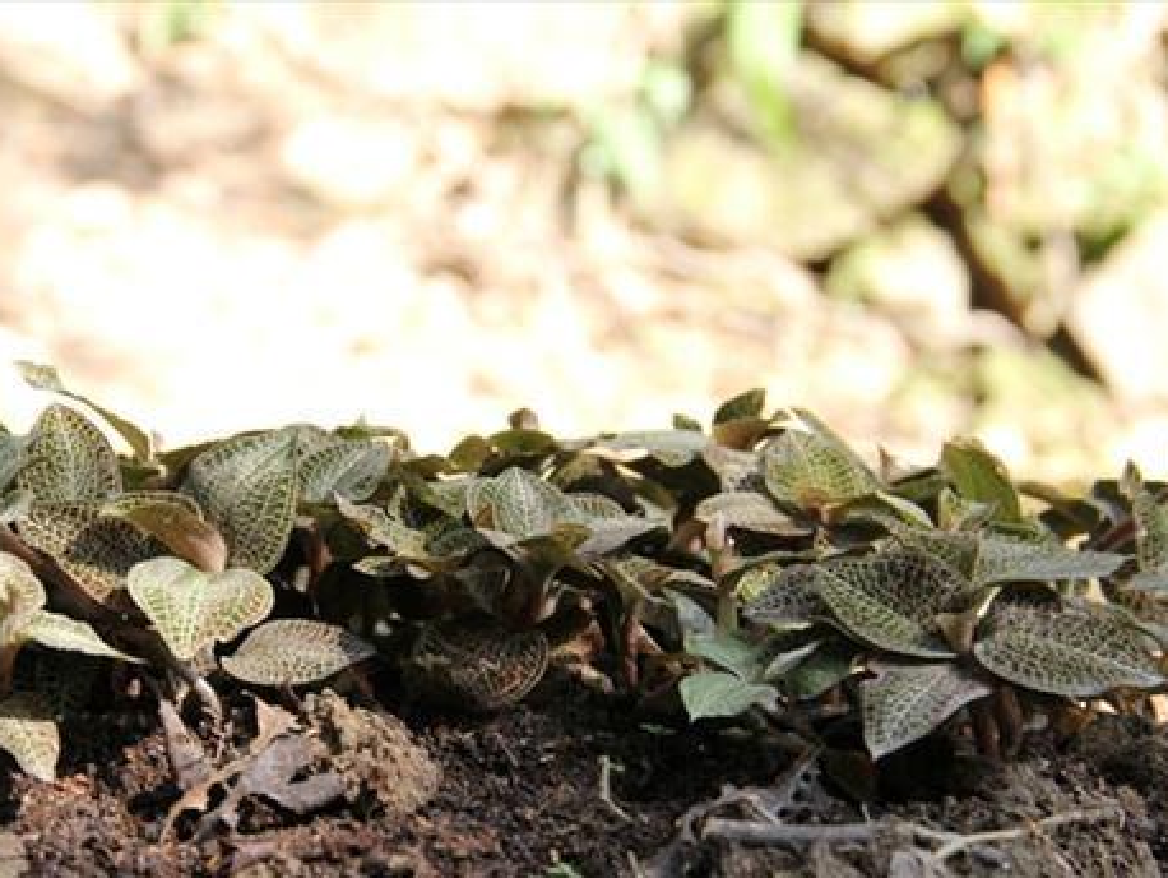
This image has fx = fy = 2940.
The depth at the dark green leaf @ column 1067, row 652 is 62.5 cm.
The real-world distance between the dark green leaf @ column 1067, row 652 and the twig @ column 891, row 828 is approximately 5.9 cm.
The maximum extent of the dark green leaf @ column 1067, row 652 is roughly 3.9 cm.
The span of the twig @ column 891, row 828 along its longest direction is 8.5 cm.
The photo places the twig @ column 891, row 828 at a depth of 60.2 cm.
